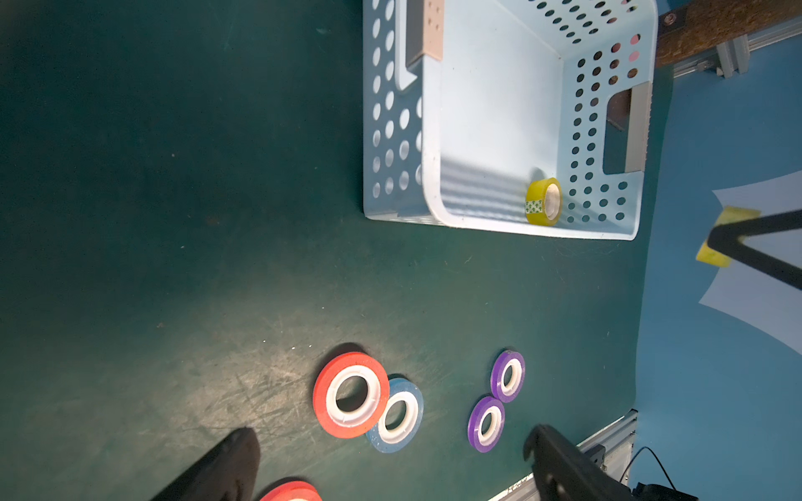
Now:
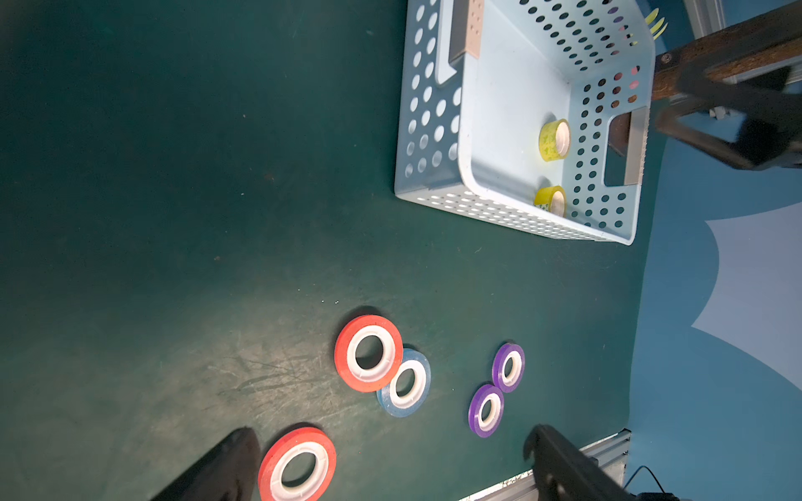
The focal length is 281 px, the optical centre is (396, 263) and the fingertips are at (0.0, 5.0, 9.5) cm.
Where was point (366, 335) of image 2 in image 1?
[347, 377]
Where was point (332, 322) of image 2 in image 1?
[307, 368]
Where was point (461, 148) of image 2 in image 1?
[426, 173]
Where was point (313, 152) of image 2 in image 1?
[264, 183]
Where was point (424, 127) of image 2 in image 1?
[388, 140]
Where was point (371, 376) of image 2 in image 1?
[355, 420]
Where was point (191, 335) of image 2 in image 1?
[140, 415]
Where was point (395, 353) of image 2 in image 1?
[381, 391]
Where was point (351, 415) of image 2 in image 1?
[337, 459]
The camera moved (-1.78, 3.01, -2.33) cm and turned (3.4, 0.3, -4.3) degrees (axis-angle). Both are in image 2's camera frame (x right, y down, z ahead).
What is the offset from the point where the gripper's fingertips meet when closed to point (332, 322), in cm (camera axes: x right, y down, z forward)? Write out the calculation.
Same point in image 1: (307, 368)
Lens distortion: small
Corrected for the turn = (307, 368) rotated by (-3.4, -0.3, 4.3) degrees = (295, 380)
Parallax in y = 380 - 322 = 58 px
Pixels from centre = 380 - 263 = 117 px
Depth = (focal length * move down - pixels from centre * move ahead) / parallax = (281 * 3.01 - 117 * (-2.33)) / 58 = (845.81 - (-272.61)) / 58 = 1118.42 / 58 = 19.3 cm
Right of the camera: about -4.4 cm
Down from the camera: about 3.8 cm
Offset = (right, down, depth) - fingertips = (-4.4, 3.8, 19.3) - (0.0, 5.0, 9.5) = (-4.4, -1.2, 9.8) cm
Between the fingers? no
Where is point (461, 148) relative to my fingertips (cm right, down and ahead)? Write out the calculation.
Same point in image 1: (426, 173)
Lens distortion: small
Corrected for the turn = (426, 173) rotated by (-3.4, -0.3, 4.3) degrees = (430, 193)
Parallax in y = 193 - 148 = 45 px
Pixels from centre = 193 - 263 = -70 px
Depth = (focal length * move down - pixels from centre * move ahead) / parallax = (281 * 3.01 - (-70) * (-2.33)) / 45 = (845.81 - 163.1) / 45 = 682.71 / 45 = 15.2 cm
Right of the camera: about 3.5 cm
Down from the camera: about -5.9 cm
Offset = (right, down, depth) - fingertips = (3.5, -5.9, 15.2) - (0.0, 5.0, 9.5) = (3.5, -10.9, 5.7) cm
Between the fingers? no
